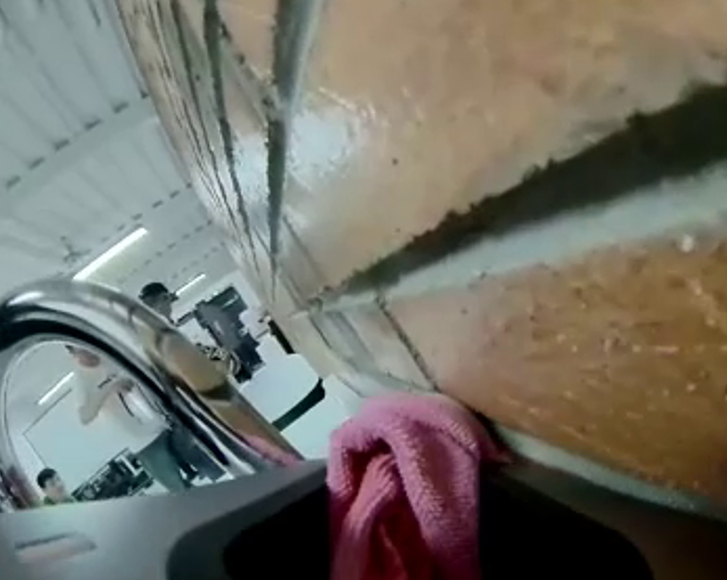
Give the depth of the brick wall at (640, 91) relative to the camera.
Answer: 0.023 m
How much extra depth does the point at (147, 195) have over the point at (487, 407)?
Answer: 3.082 m
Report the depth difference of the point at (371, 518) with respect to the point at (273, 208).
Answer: -0.119 m
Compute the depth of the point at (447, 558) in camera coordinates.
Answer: 0.064 m
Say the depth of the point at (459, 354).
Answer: 0.087 m
